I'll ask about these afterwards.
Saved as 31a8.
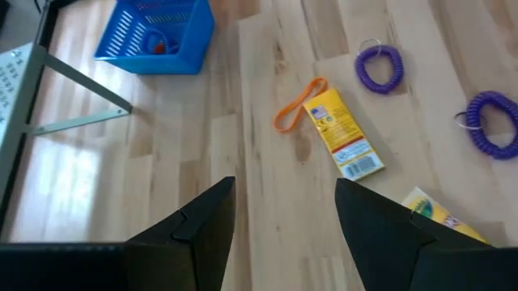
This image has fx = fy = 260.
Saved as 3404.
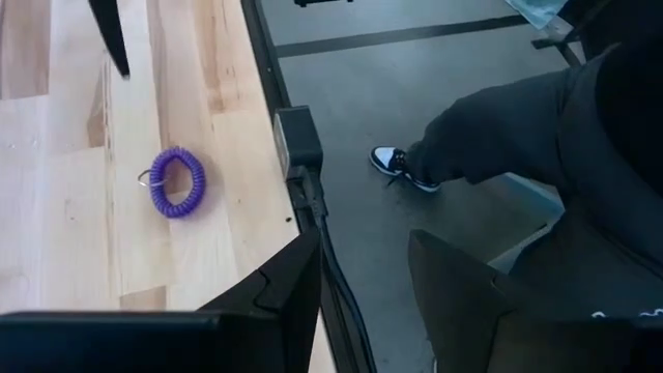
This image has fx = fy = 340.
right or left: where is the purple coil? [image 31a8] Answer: Right.
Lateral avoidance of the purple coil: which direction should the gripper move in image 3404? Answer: Right.
